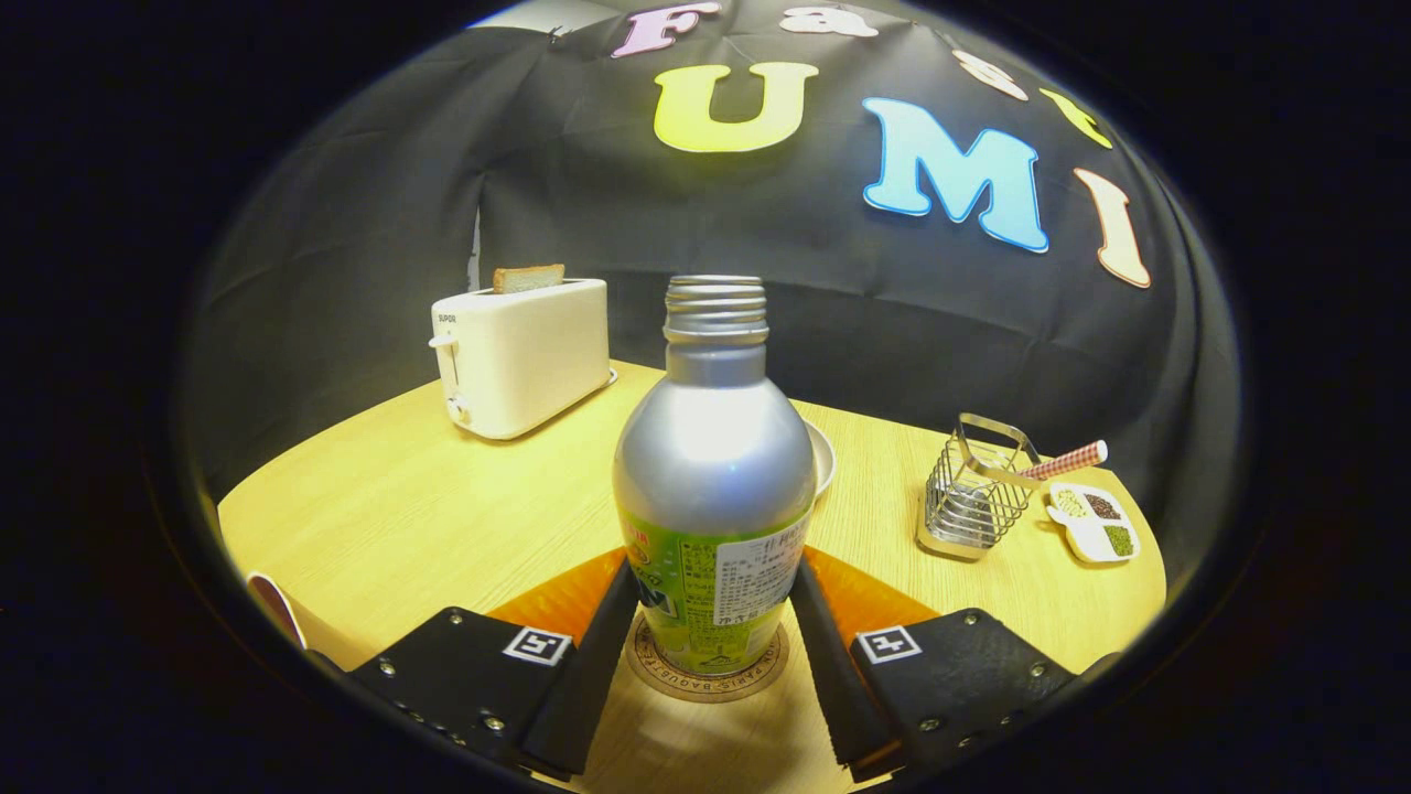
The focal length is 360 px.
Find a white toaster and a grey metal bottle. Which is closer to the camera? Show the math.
White toaster: at (521, 340), depth ≈ 32.1 cm
Grey metal bottle: at (712, 461), depth ≈ 8.3 cm
Comparison: 8.3 < 32.1
Closer: grey metal bottle
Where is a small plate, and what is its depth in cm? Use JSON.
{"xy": [830, 464], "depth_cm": 28.7}
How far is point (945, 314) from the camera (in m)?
0.44
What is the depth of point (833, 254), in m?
0.47
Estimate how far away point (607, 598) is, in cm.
9.9
